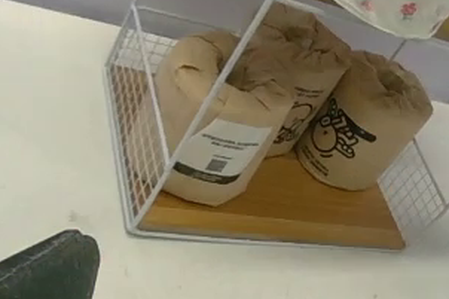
Jaw opening for the brown kraft roll at (378, 109)?
9.2 cm.
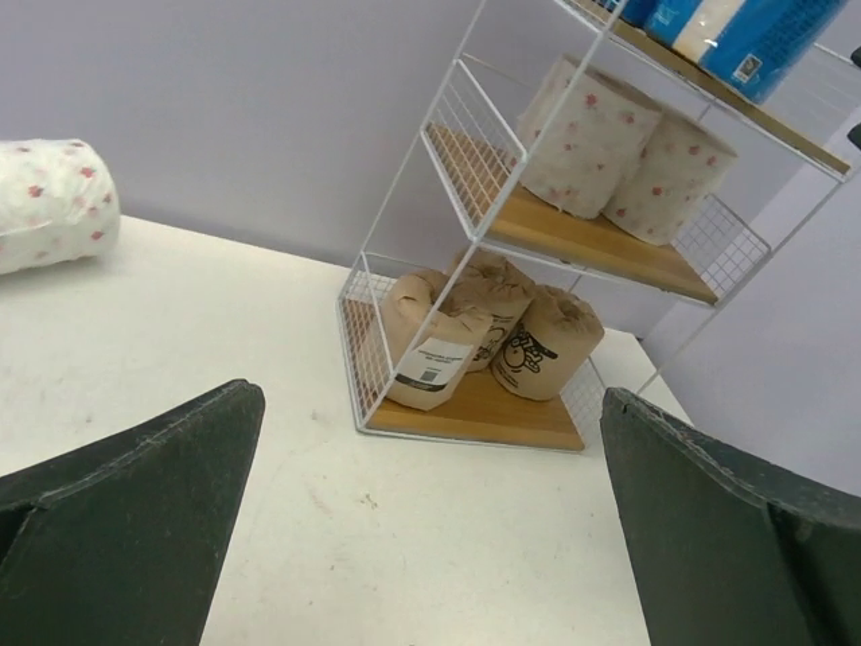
Jaw opening for the labelled brown roll at (553, 342)?
9.2 cm.
